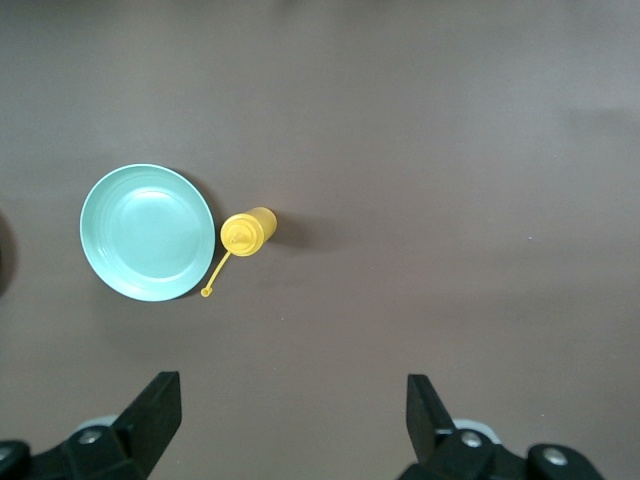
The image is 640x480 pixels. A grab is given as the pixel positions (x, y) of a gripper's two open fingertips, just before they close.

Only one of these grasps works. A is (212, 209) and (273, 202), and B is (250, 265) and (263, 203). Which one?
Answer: B

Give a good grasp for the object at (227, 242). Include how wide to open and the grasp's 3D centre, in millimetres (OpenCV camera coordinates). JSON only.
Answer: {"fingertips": [[208, 234], [276, 259]], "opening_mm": 85, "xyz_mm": [-92, 6, 449]}

